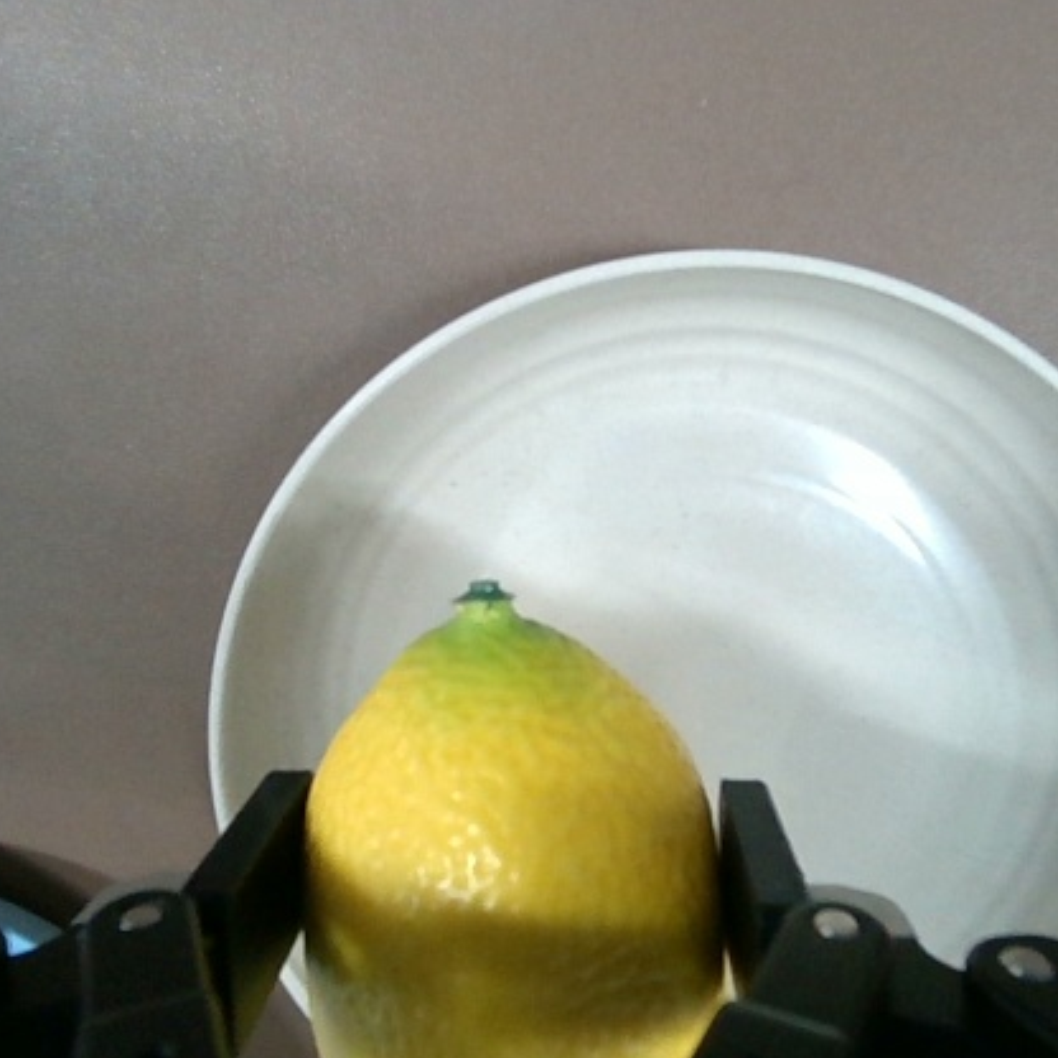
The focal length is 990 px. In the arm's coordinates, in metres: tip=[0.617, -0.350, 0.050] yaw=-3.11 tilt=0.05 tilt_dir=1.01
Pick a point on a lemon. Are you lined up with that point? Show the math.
Lemon: pixel (512, 835)
Where the gripper would land: (515, 849)
Gap right in the picture ≈ 0.004 m
Gap up in the picture ≈ 0.023 m
Picture right, in the arm's axes = (cos(yaw), sin(yaw)) = (cos(-3.11), sin(-3.11)) = (-1.000, -0.032)
Picture up, in the arm's axes = (-sin(yaw), cos(yaw)) = (0.032, -1.000)
Move = gap right × picture right + gap up × picture up = 0.004 × (-1.000, -0.032) + 0.023 × (0.032, -1.000) = (-0.003, -0.023) m
Goal = tip + move = (0.617, -0.350) + (-0.003, -0.023) = (0.614, -0.373) m
Length of the move = √((-0.003)² + (-0.023)²) = 0.023 m
Lined up (within 0.02 m)? 0.023 ≥ 0.02, so no
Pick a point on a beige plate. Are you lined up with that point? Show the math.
Beige plate: pixel (901, 517)
Where the gripper would land: (515, 849)
Gap right in the picture ≈ 0.077 m
Gap up in the picture ≈ 0.048 m
Picture right, in the arm's axes = (cos(yaw), sin(yaw)) = (cos(-3.11), sin(-3.11)) = (-1.000, -0.032)
Picture up, in the arm's axes = (-sin(yaw), cos(yaw)) = (0.032, -1.000)
Move = gap right × picture right + gap up × picture up = 0.077 × (-1.000, -0.032) + 0.048 × (0.032, -1.000) = (-0.075, -0.050) m
Goal = tip + move = (0.617, -0.350) + (-0.075, -0.050) = (0.542, -0.400) m
Length of the move = √((-0.075)² + (-0.050)²) = 0.090 m
Lined up (within 0.02 m)? 0.090 ≥ 0.02, so no
